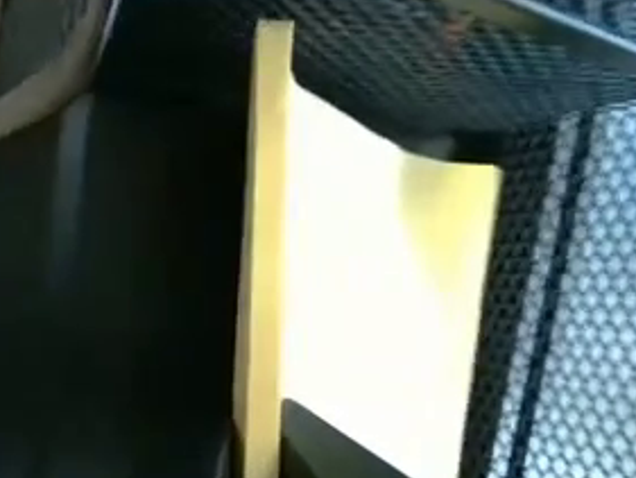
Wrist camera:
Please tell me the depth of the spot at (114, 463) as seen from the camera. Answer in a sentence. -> That's 4.8 inches.
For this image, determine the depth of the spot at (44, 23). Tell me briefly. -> Somewhere near 4.0 inches.
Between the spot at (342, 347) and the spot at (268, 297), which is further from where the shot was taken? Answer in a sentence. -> The more distant is the spot at (342, 347).
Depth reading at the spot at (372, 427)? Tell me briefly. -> Roughly 6.0 inches from the viewpoint.
